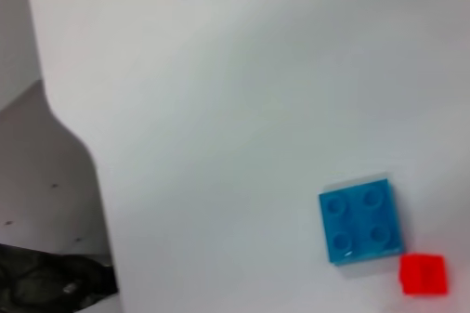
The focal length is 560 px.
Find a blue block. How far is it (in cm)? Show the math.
Location: (359, 215)
Edge pixels: (354, 185), (368, 259)
Span in pixels = √((368 - 354)² + (259 - 185)²) = 75 px
Physical span ≈ 3.3 cm
Depth = focal length · physical span / span in pixels = 560 · 3.3 / 75 = 24.6 cm
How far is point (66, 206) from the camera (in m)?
0.832
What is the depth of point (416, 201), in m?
0.244
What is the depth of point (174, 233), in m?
0.290
